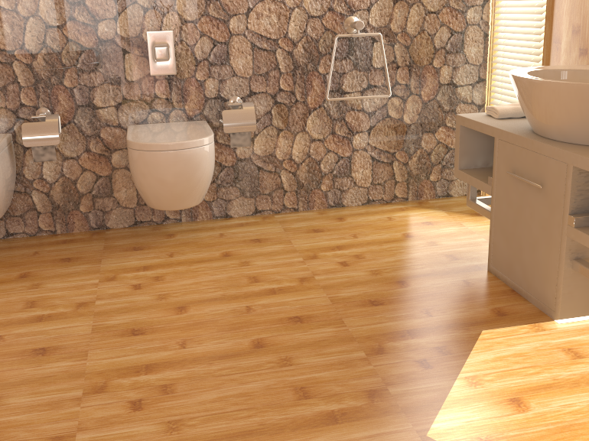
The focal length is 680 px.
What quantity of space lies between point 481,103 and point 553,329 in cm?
163

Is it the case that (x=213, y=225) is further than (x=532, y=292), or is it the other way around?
(x=213, y=225)

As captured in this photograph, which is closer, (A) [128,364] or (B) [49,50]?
(A) [128,364]

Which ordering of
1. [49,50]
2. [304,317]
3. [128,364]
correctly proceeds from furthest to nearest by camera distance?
[49,50] > [304,317] > [128,364]

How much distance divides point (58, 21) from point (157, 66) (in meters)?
0.46

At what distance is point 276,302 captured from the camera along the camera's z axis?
2458 millimetres

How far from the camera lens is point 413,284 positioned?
2573mm

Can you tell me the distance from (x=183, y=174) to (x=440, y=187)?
1470mm

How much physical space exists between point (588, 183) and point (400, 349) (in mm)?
776

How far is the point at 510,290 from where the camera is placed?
2.50m

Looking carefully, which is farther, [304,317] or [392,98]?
[392,98]

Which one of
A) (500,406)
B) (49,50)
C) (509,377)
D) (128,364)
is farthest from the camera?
(49,50)

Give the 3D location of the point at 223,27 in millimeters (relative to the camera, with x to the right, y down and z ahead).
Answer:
(-329, -896, 3126)

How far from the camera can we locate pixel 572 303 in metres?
2.23

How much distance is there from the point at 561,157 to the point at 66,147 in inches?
84.5

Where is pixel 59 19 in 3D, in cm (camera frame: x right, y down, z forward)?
(-104, -89, 296)

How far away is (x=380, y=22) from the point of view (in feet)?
10.8

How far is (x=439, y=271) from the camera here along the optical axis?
2687 millimetres

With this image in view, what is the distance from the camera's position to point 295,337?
220cm

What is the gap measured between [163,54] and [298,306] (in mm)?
1402

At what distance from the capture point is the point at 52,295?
8.45ft

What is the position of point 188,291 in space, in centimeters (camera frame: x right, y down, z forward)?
(-40, 27, 257)

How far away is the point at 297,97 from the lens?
3.30m
